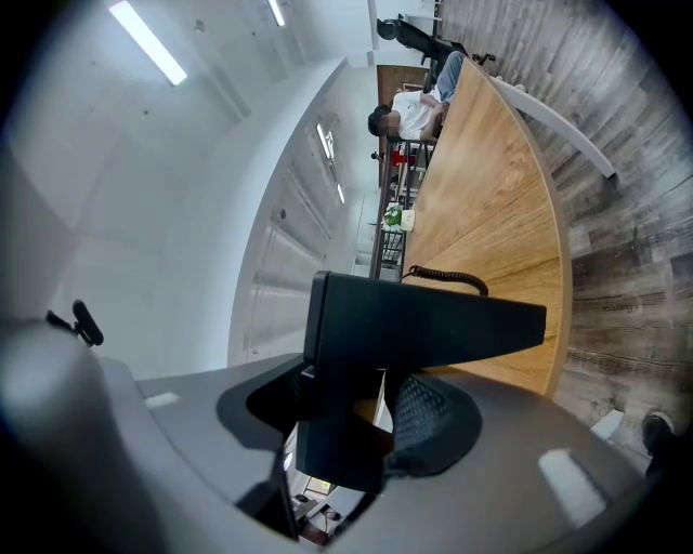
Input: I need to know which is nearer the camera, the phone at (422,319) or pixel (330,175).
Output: phone at (422,319)
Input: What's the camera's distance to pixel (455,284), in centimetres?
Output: 33.4
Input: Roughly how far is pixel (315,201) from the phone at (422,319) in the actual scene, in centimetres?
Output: 563.4
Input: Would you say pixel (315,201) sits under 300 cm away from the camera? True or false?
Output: False.
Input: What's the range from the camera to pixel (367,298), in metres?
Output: 0.084
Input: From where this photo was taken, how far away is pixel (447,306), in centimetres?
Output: 8.5
